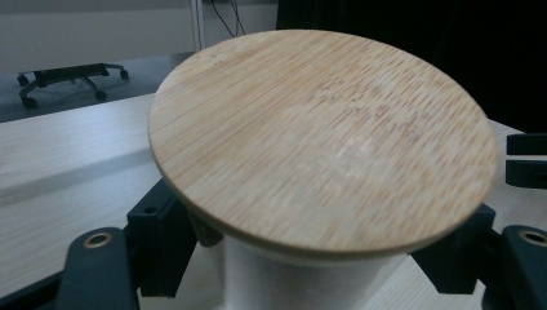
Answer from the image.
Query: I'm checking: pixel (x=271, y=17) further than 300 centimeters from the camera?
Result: no
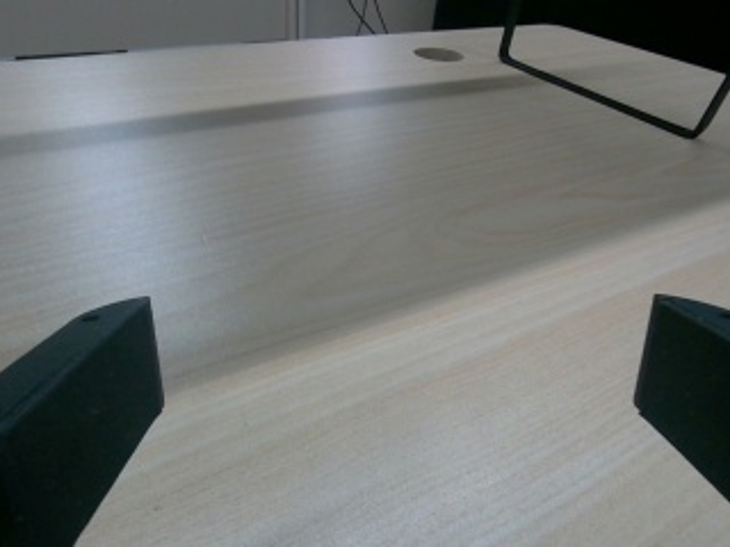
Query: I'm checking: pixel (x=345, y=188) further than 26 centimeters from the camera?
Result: yes
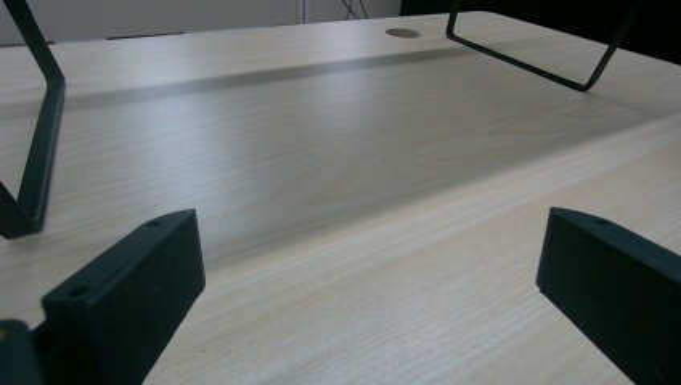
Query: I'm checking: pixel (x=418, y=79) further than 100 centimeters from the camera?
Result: no
